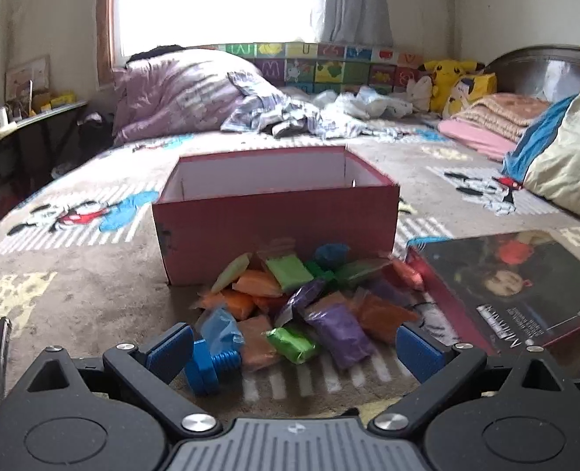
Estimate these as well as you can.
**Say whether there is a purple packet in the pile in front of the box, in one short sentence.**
Yes, there is a purple packet in the pile.

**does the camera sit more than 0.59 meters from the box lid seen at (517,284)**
Nope

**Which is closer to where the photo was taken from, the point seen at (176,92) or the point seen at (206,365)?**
The point seen at (206,365)

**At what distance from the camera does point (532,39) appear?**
1.091 meters

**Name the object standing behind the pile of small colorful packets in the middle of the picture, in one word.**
Box

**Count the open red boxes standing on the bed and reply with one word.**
One

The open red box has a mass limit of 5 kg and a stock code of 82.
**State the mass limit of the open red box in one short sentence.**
The mass limit of the open red box is 5 kg.

